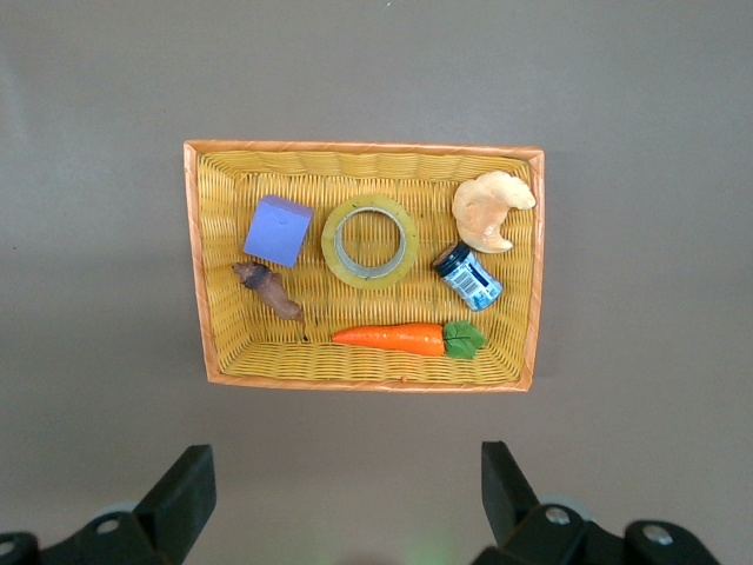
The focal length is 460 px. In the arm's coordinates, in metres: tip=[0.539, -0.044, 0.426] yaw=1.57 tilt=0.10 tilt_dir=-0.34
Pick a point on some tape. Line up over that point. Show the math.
Tape: at (357, 276)
Going straight down, the gripper lands at: (378, 261)
Error right in the image ≈ -0.023 m
Error up in the image ≈ -0.010 m
Image right, in the arm's axes = (cos(yaw), sin(yaw)) = (cos(1.57), sin(1.57)) = (0.001, 1.000)
Image up, in the arm's axes = (-sin(yaw), cos(yaw)) = (-1.000, 0.001)
Move = error right · image right + error up · image up = -0.023 · (0.001, 1.000) + (-0.010) · (-1.000, 0.001) = (0.010, -0.023) m
Target = tip + move = (0.539, -0.044) + (0.010, -0.023) = (0.549, -0.067) m
Distance to move = √(0.010² + (-0.023)²) = 0.025 m
Lined up before moving (within 0.02 m)? 0.025 ≥ 0.02, so no
